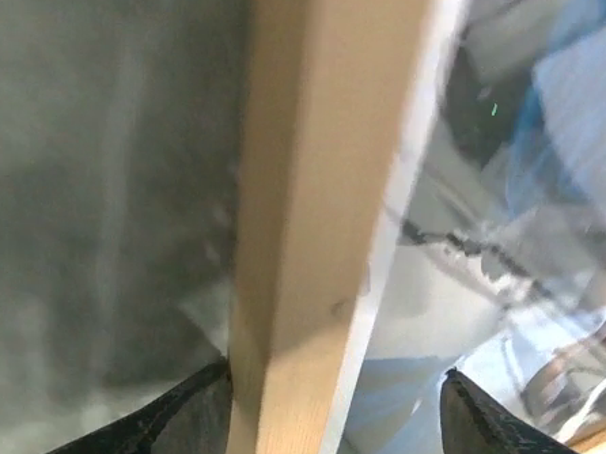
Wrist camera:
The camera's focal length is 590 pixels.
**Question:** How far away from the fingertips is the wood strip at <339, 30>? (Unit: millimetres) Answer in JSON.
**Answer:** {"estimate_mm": 84}

